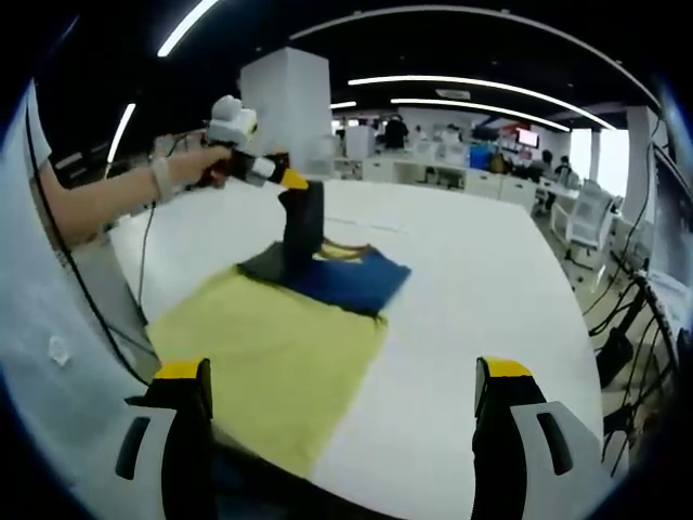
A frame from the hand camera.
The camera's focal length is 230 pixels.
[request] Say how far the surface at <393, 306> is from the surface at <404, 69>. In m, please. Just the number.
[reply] 5.36
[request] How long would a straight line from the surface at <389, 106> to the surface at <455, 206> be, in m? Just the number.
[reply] 6.19
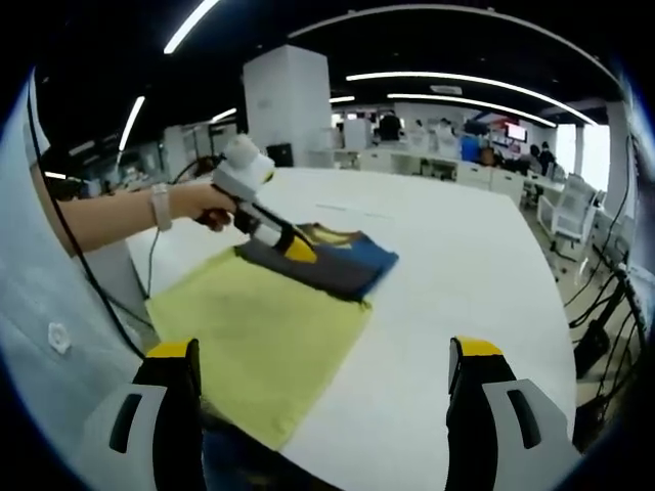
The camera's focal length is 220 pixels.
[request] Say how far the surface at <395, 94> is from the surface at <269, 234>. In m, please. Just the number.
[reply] 6.88
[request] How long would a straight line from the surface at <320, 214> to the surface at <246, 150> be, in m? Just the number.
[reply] 0.43
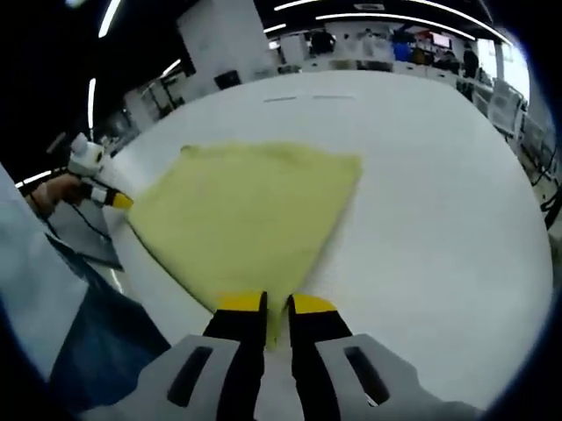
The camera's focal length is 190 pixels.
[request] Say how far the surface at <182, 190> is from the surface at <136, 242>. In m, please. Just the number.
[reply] 0.11
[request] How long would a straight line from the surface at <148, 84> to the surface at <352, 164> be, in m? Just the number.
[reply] 6.91
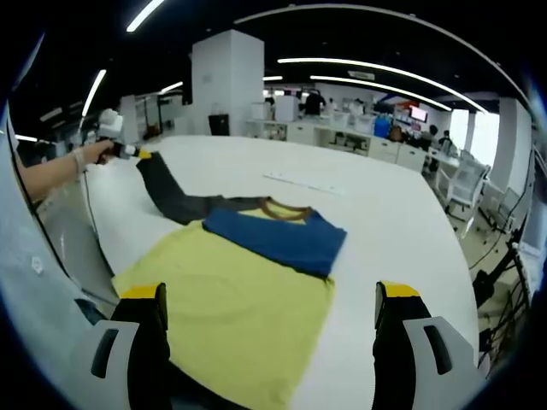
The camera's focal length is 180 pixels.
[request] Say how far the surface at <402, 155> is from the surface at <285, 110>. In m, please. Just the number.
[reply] 1.74
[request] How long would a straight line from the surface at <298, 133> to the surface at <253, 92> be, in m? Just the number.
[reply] 1.42
